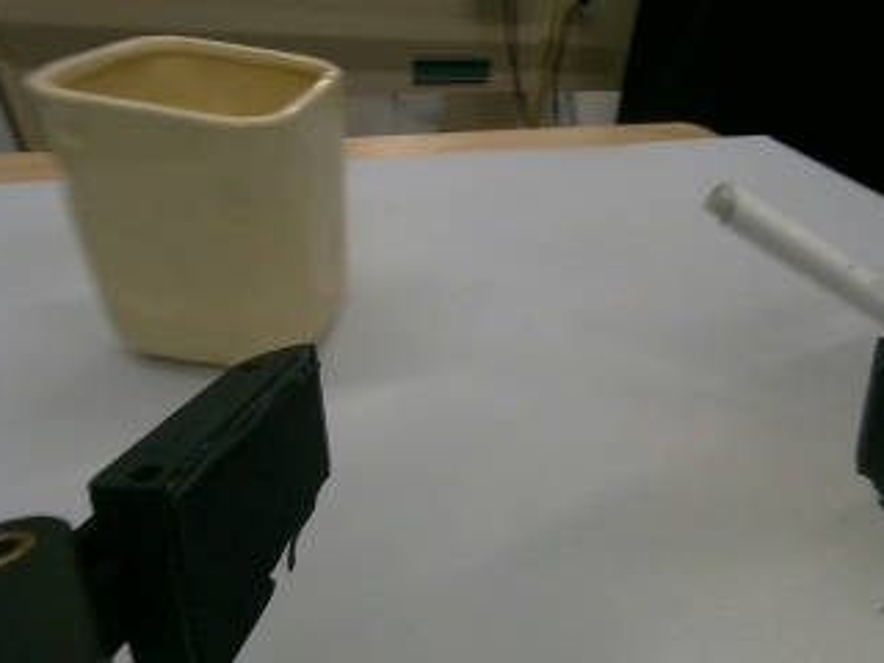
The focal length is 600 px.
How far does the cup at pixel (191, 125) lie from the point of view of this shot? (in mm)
182

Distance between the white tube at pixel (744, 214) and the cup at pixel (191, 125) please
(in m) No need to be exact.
0.17

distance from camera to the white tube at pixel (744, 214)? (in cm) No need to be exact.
19

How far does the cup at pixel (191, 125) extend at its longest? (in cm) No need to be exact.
13

